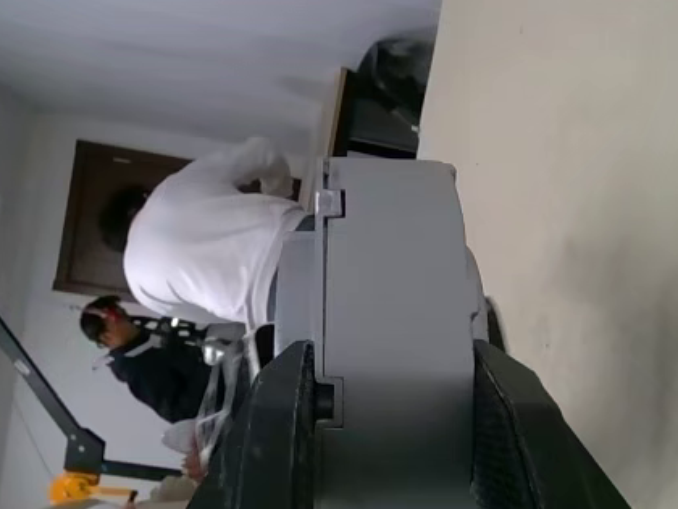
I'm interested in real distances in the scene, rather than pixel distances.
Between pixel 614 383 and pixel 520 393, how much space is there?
0.19 m

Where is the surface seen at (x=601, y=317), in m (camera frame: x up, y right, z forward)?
(-0.026, 0.108, 0.266)

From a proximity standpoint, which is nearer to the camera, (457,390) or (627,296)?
(457,390)

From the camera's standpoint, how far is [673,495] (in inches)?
8.31

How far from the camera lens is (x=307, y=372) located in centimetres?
8.8

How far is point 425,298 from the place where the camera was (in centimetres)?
9.5

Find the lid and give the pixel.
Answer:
(297, 299)

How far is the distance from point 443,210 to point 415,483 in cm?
4.3

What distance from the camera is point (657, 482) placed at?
0.715 ft

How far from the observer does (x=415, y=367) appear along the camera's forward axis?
0.292 feet

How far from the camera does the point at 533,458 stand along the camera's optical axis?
72 millimetres

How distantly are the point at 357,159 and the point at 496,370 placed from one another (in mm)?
45

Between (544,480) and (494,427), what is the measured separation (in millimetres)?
12

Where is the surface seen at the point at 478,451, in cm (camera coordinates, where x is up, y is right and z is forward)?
(-2.7, 1.9, 8.8)

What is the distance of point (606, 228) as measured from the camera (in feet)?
0.90

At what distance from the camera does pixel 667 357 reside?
224mm
